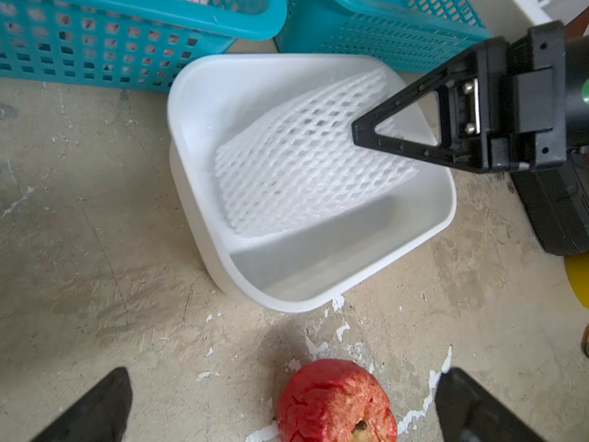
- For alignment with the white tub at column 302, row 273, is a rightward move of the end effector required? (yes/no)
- yes
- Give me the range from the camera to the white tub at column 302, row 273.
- 26.0 cm
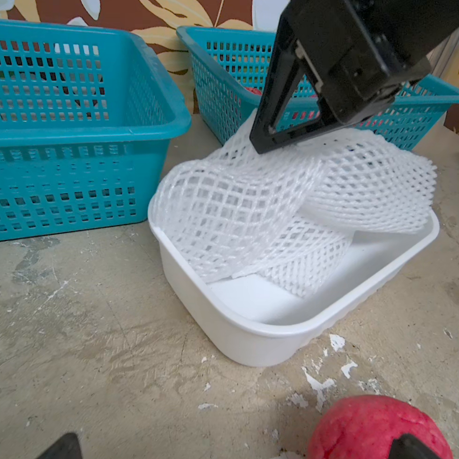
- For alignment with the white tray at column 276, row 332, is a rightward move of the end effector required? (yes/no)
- yes
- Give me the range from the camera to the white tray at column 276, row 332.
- 18.0 cm
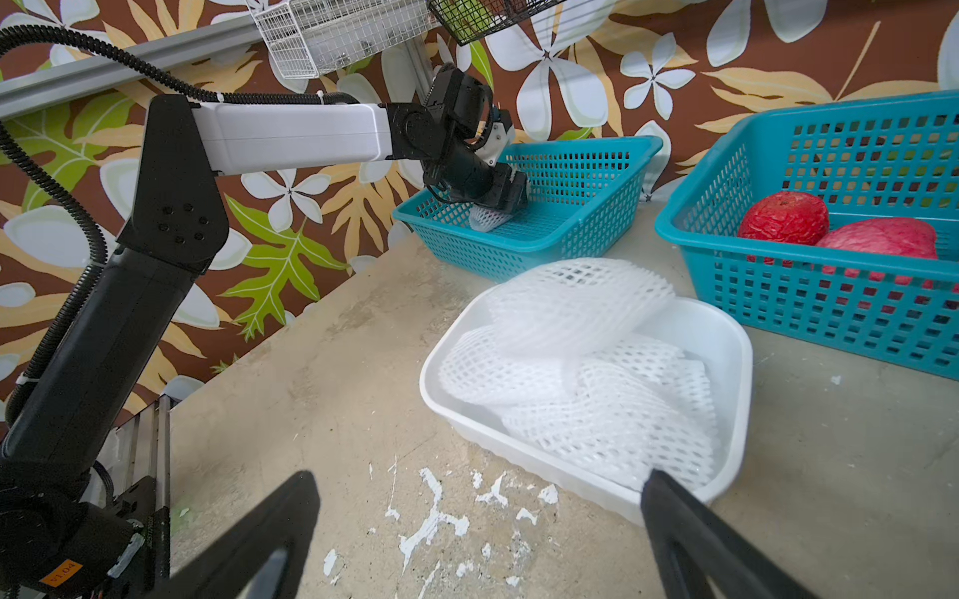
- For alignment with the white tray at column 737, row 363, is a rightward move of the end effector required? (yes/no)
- yes
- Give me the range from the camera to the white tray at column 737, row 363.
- 22.8 cm
